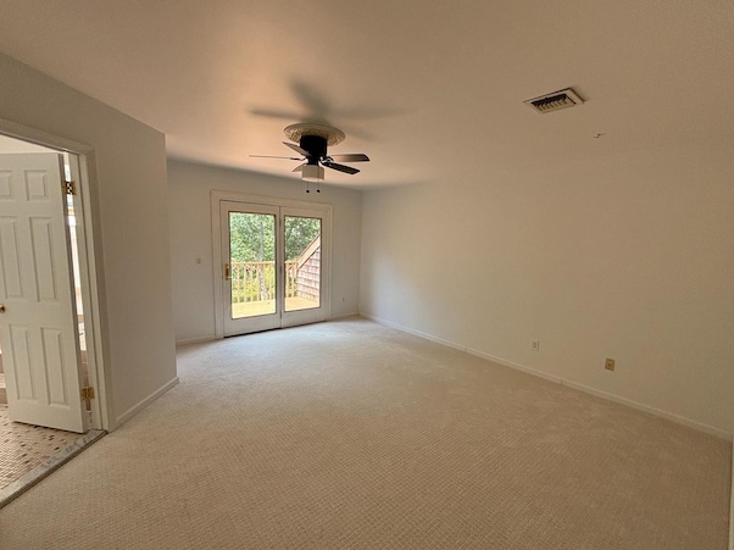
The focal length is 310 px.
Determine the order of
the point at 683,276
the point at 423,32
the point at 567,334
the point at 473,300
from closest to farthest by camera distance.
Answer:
1. the point at 423,32
2. the point at 683,276
3. the point at 567,334
4. the point at 473,300

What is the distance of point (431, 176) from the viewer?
4.17m

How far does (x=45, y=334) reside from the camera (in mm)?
2186

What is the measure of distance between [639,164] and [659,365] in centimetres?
175

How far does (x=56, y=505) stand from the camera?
64.6 inches

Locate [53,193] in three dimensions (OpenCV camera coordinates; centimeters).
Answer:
(-208, -54, 207)

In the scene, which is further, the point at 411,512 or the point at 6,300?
the point at 6,300

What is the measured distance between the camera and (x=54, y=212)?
2089mm

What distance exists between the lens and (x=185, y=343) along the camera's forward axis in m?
4.13

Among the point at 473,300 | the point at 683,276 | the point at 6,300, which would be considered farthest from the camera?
the point at 473,300

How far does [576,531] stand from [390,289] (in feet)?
13.0

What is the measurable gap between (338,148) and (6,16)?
84.3 inches

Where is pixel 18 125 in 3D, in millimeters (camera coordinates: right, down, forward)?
(-1851, -795, 1672)

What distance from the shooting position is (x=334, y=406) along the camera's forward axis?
2.72m

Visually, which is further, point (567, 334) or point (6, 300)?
point (567, 334)

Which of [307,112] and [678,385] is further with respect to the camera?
[678,385]

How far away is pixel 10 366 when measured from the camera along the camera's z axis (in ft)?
7.44

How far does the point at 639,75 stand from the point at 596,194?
1.68 m

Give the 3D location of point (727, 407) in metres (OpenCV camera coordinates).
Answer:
(2.78, 1.03, 2.43)

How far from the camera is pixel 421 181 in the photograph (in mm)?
4538

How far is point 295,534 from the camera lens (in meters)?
1.52

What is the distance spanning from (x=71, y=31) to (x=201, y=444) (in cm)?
240

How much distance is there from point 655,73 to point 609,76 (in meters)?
0.20
